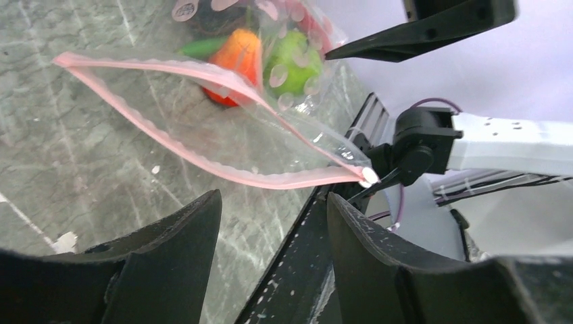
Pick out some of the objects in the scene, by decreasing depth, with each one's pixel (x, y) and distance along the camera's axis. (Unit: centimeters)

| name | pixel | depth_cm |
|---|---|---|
| green toy fruit | [292, 67] | 32.2 |
| green toy fruit | [200, 49] | 28.2 |
| orange toy vegetable | [240, 53] | 26.5 |

